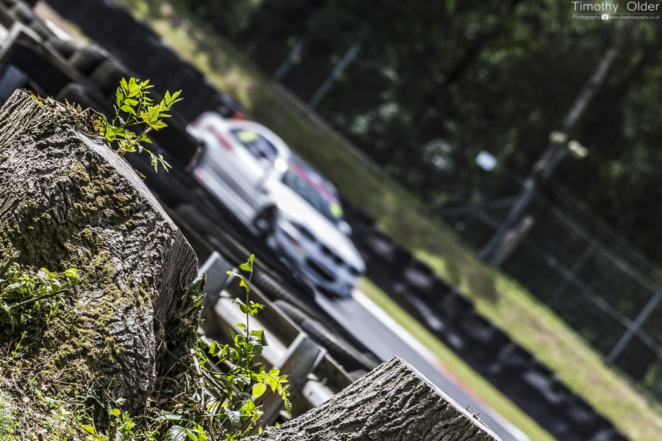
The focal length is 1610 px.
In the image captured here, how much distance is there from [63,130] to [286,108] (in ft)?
123

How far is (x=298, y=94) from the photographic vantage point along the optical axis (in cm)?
4581

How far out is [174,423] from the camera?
20.3ft

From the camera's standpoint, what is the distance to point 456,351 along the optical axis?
31594 millimetres

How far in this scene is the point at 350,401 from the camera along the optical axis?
231 inches

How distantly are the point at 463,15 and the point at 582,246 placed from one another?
21685mm

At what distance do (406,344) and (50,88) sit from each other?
1542cm

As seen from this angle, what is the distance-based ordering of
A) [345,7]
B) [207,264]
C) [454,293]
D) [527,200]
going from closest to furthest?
[207,264], [454,293], [527,200], [345,7]

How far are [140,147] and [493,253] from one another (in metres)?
37.0

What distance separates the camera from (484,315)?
36781mm

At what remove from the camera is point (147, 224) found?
6.08m

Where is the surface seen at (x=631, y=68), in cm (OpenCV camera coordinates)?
(1110, -563, 5959)

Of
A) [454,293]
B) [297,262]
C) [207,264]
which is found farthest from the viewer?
[454,293]

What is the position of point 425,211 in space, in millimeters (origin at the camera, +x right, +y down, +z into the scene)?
(2593, -241, 44437)

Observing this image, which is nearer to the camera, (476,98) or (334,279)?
(334,279)

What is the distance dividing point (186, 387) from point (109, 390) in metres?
0.72

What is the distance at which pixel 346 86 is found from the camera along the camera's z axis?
46.5 meters

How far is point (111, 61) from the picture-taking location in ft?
54.3

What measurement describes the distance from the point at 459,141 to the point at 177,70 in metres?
16.8

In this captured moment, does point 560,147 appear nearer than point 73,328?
No

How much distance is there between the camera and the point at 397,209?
41187 millimetres

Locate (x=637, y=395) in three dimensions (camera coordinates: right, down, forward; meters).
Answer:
(7.59, 4.34, 39.97)

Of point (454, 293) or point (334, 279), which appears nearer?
point (334, 279)
